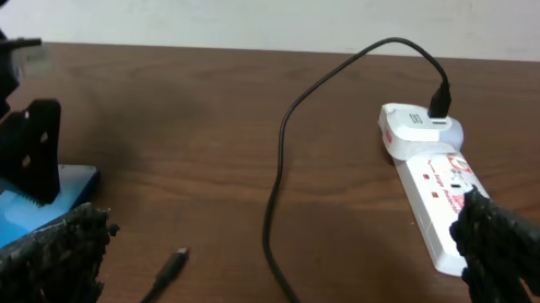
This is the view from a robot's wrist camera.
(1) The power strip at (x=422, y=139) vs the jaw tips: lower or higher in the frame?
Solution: Higher.
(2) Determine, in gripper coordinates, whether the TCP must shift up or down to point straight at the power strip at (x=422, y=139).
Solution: Down.
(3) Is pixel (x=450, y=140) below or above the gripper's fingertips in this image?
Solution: Above.
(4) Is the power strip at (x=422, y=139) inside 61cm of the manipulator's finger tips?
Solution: Yep.
